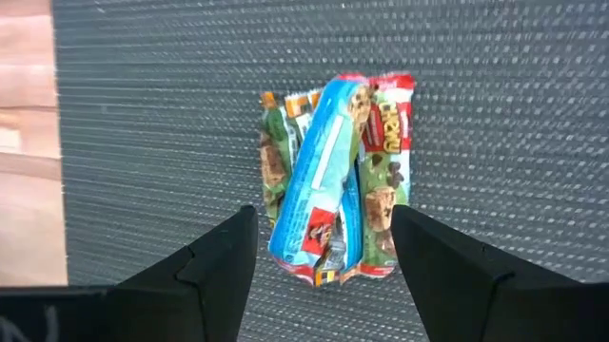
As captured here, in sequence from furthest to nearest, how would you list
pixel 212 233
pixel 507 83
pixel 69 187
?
pixel 69 187 → pixel 507 83 → pixel 212 233

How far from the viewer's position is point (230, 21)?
230mm

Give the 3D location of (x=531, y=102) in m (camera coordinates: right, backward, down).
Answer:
(0.136, -0.182, -0.039)

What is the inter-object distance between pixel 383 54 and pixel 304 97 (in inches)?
2.35

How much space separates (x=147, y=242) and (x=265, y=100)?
17.2 cm

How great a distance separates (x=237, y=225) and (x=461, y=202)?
0.166 metres

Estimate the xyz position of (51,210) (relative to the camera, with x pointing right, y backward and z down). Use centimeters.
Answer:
(-25.3, -31.0, 4.3)

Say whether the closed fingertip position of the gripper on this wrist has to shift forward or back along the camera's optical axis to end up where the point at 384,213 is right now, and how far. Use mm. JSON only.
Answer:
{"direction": "forward", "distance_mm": 82}

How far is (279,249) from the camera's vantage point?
189 millimetres

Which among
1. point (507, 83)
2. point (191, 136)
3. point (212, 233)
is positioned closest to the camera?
point (212, 233)

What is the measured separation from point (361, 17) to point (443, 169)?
11.4cm

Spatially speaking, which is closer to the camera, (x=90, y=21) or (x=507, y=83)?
(x=507, y=83)

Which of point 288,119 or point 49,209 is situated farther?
point 49,209

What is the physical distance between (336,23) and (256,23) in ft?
0.194

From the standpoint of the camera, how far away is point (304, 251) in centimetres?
18.3

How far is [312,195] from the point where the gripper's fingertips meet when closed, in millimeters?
74

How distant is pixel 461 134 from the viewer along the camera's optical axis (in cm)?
19.5

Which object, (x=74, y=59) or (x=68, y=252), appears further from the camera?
(x=68, y=252)

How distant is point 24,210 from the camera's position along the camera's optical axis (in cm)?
32.2

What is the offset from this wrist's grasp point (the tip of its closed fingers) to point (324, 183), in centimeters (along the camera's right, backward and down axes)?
(0.3, -7.3, -0.9)

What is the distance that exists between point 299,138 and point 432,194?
9.6cm

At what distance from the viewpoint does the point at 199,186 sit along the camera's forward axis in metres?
0.256

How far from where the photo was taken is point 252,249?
3.86 inches

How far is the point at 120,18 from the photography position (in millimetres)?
258

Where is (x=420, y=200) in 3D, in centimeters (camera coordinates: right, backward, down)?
(7.9, -20.7, 2.2)

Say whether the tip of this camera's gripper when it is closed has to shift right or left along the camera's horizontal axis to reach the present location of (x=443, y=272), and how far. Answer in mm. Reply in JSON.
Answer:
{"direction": "right", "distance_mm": 23}

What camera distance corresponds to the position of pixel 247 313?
0.845ft
